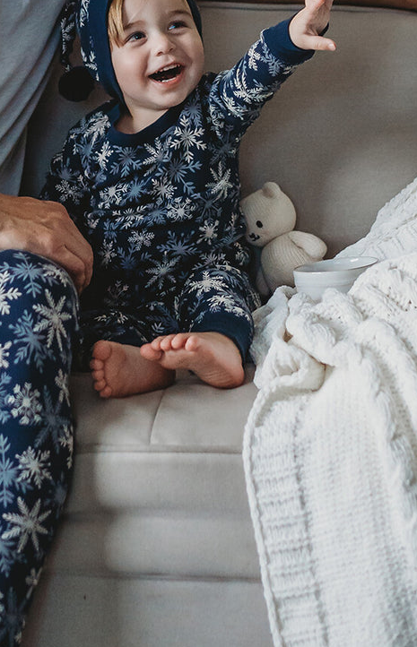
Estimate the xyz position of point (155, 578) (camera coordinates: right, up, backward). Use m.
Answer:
(-0.05, -0.24, -1.14)

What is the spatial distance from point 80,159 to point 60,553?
0.58m

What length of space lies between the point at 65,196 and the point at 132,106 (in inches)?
5.9

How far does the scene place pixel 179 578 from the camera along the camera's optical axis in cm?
113

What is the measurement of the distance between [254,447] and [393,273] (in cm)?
26

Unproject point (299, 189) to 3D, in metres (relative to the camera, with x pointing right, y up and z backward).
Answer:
(0.12, 0.18, -1.58)

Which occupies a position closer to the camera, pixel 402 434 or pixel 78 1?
pixel 402 434

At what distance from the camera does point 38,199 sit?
141 centimetres

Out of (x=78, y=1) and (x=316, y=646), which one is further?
(x=78, y=1)

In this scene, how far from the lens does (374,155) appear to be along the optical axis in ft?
5.19

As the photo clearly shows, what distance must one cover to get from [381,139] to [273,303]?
325 millimetres

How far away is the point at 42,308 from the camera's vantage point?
3.65ft

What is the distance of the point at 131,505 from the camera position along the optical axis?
111cm

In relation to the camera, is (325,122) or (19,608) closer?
(19,608)

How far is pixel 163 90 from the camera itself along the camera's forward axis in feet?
4.72

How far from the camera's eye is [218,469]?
3.59 feet

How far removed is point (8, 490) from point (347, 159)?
744 mm

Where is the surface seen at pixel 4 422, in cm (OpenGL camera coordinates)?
(-18, -9, -106)

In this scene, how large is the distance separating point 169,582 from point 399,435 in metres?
0.27

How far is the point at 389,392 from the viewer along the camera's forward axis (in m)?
1.06

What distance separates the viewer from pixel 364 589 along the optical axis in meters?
1.04
